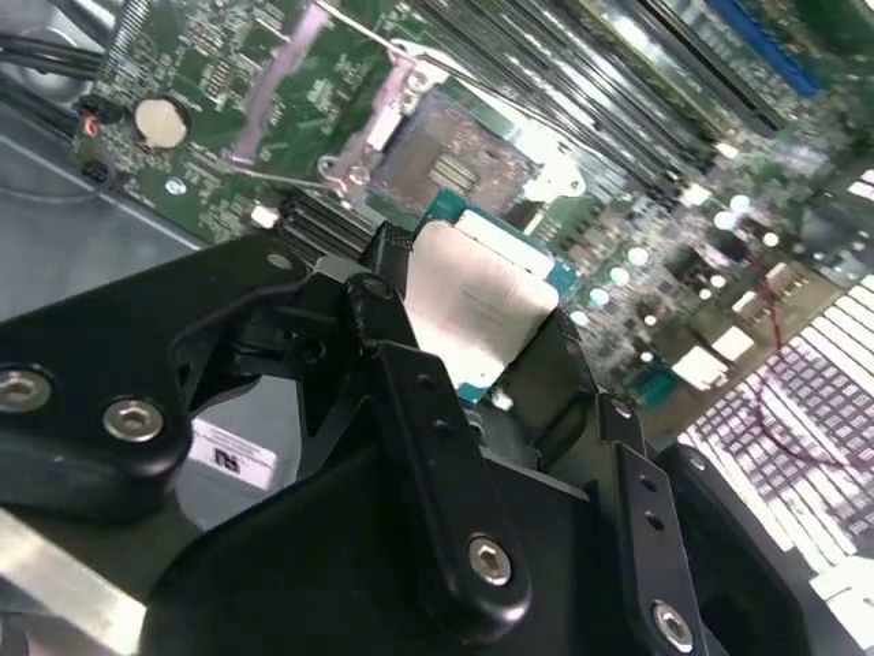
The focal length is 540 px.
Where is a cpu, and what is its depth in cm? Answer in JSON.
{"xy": [481, 305], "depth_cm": 15.0}
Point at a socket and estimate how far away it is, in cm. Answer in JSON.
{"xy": [451, 149], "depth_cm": 23.3}
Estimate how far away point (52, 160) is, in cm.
23.0
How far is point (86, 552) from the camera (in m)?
0.057
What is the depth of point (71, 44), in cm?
22.6
